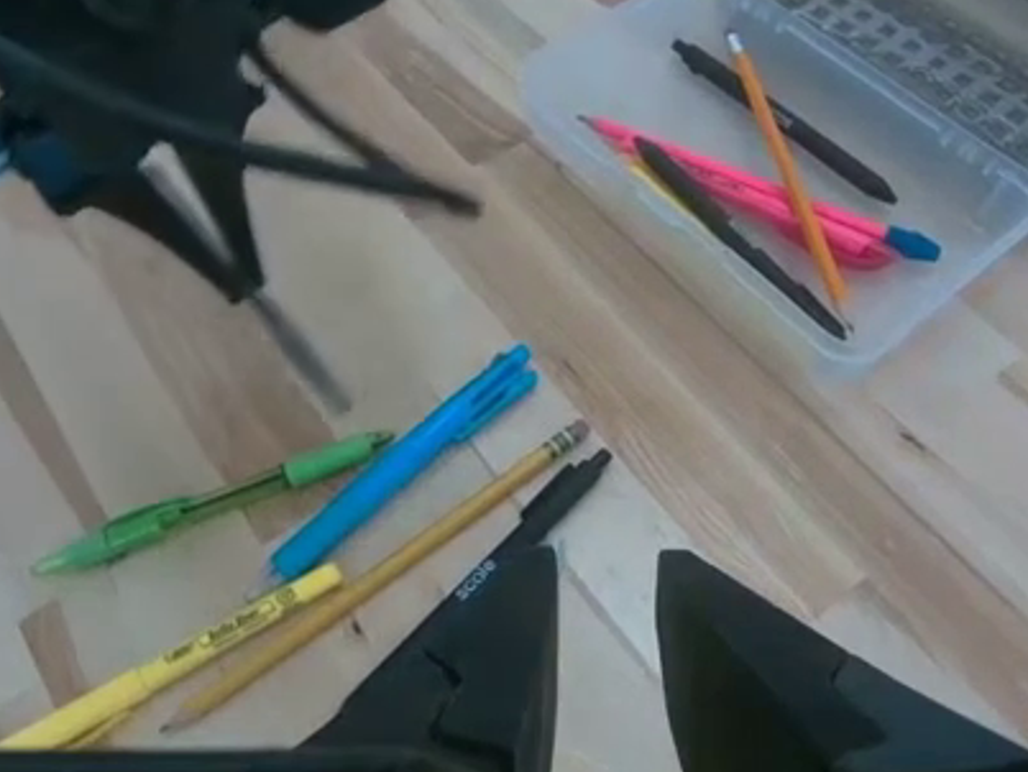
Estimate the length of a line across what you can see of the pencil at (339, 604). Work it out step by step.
Real span ~ 19.0 cm
Opposite edges: (164, 730), (587, 428)
Span in the image = sqrt((587 - 164)**2 + (730 - 428)**2) = 520 px
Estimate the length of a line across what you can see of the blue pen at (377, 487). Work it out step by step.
Real span ~ 13.3 cm
Opposite edges: (275, 574), (531, 358)
Span in the image = sqrt((531 - 275)**2 + (574 - 358)**2) = 335 px
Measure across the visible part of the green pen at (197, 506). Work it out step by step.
Real span ~ 14.3 cm
Opposite edges: (32, 571), (389, 432)
Span in the image = sqrt((389 - 32)**2 + (571 - 432)**2) = 383 px
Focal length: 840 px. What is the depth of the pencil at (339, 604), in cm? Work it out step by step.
Distance = focal length * real span / span in the image = 840 * 19.0 / 520 = 30.7 cm
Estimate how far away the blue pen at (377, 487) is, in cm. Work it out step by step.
Distance = focal length * real span / span in the image = 840 * 13.3 / 335 = 33.3 cm
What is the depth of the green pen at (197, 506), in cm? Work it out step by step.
Distance = focal length * real span / span in the image = 840 * 14.3 / 383 = 31.4 cm
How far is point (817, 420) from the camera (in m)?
0.346
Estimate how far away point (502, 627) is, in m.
0.080
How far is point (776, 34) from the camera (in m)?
0.415
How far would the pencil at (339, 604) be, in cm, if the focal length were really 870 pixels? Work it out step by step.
Distance = focal length * real span / span in the image = 870 * 19.0 / 520 = 31.8 cm
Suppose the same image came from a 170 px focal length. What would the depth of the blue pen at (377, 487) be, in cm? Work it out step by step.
Distance = focal length * real span / span in the image = 170 * 13.3 / 335 = 6.7 cm
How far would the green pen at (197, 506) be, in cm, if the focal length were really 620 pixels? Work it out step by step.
Distance = focal length * real span / span in the image = 620 * 14.3 / 383 = 23.1 cm
